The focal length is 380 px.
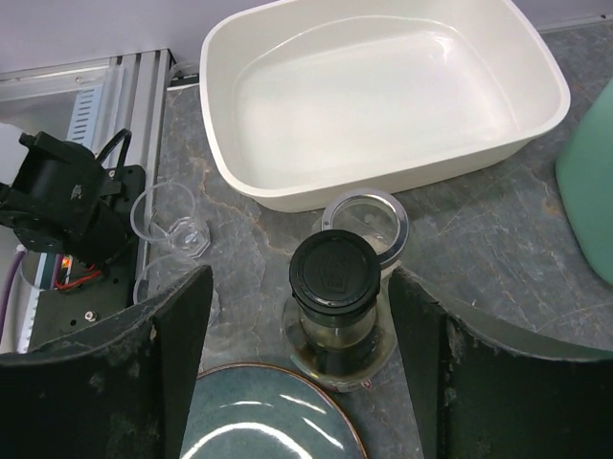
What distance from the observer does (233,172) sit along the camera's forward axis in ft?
1.211

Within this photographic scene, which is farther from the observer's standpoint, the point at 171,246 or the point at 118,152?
the point at 118,152

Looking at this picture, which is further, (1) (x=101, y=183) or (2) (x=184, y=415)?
(1) (x=101, y=183)

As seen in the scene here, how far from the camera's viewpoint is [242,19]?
17.96 inches

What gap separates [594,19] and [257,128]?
0.487 m

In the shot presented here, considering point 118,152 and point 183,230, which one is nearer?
point 183,230

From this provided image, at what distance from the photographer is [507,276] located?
36.7 centimetres

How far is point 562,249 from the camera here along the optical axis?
373 mm

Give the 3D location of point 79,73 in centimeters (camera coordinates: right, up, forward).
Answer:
(-33.7, 23.6, 55.5)

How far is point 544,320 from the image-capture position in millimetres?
346

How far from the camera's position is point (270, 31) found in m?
0.479

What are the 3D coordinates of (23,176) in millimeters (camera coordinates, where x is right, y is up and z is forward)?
(-214, 41, 281)

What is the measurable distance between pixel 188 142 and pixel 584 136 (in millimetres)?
435

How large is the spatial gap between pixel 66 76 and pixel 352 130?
0.440 meters

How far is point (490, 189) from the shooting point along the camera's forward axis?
0.409 m

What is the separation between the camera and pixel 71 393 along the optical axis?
59 mm

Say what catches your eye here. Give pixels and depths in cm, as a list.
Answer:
- bottle [336,287]: 12.3 cm

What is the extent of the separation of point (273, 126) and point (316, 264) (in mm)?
379
